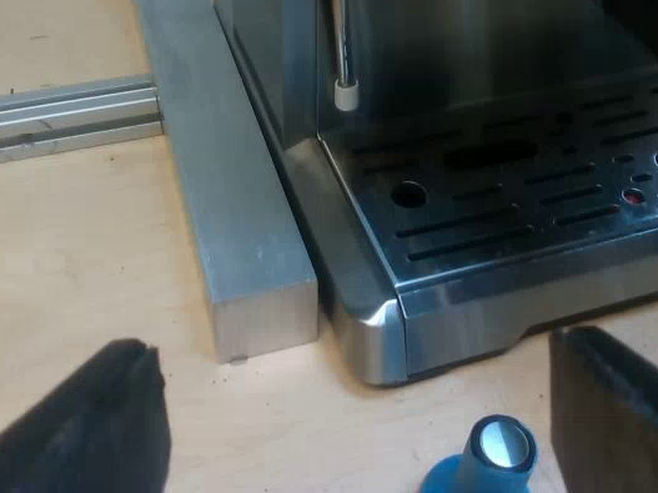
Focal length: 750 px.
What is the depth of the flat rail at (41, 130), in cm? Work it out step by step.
Actual size ~ 4.0 cm
Edge pixels: (35, 91), (45, 154)
Apparent size = sqrt((45 - 35)**2 + (154 - 91)**2) = 64 px
Depth = focal length * actual size / apparent size = 750 * 4.0 / 64 = 46.9 cm
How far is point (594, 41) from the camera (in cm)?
44.1
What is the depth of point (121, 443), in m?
0.100
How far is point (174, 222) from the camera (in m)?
0.446
